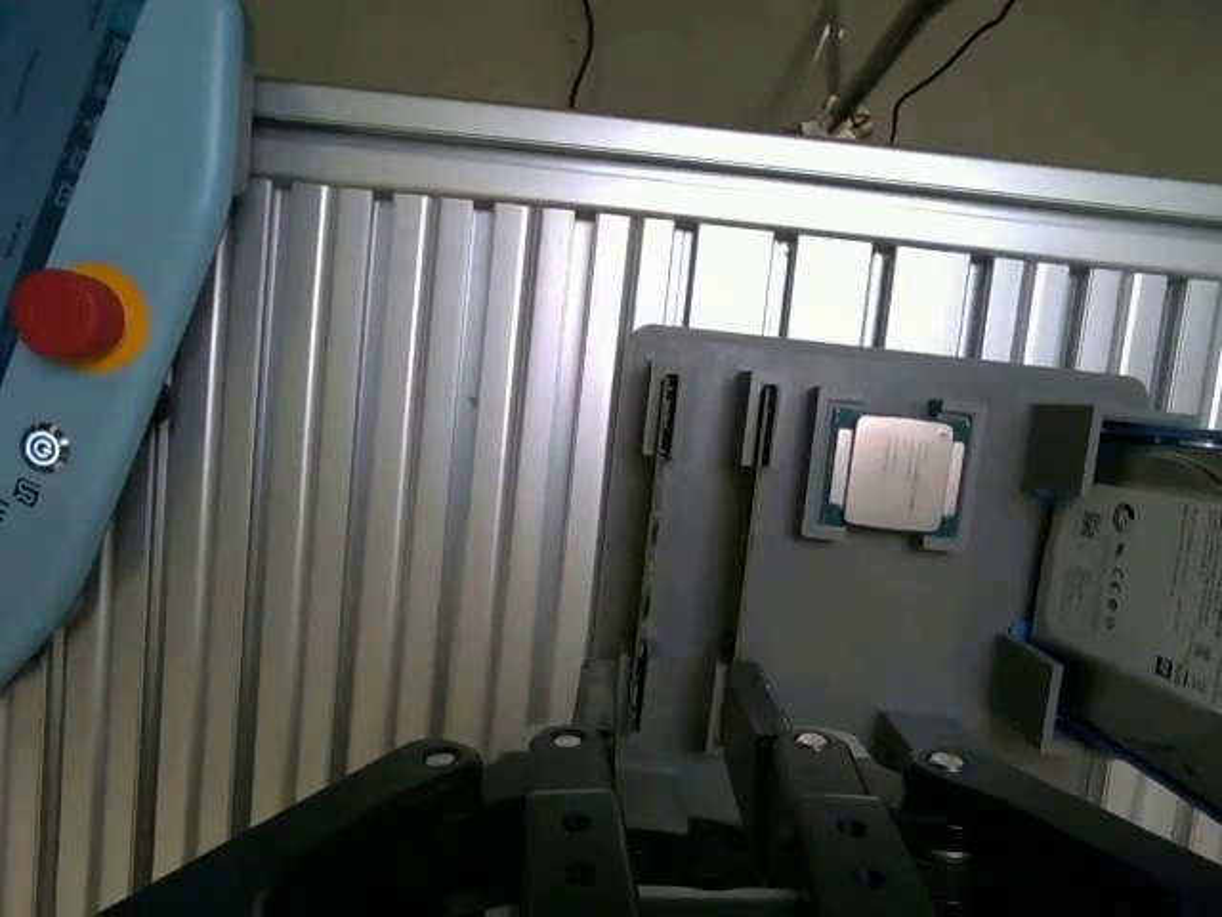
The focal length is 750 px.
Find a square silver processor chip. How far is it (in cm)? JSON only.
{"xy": [902, 459], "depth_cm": 28.2}
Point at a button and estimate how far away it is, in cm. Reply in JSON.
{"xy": [69, 319], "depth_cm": 23.7}
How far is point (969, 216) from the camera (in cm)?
29.8
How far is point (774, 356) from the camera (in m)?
0.294
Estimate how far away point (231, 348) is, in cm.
30.1
